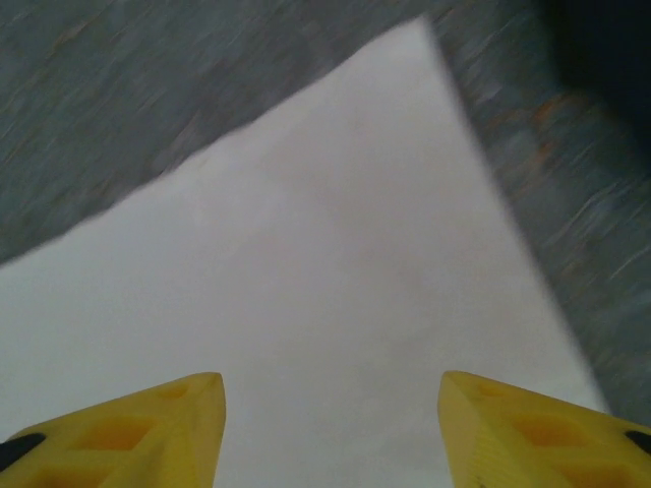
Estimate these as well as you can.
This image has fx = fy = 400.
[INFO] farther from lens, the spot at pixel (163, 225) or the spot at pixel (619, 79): The spot at pixel (163, 225).
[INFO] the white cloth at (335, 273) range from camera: 15 cm.
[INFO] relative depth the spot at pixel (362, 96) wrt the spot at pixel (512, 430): 9 cm.
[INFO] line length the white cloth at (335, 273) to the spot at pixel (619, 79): 11 cm.
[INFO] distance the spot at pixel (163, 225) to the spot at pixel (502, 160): 14 cm.
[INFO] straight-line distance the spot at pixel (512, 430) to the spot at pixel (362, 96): 12 cm.
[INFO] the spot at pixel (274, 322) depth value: 16 cm.
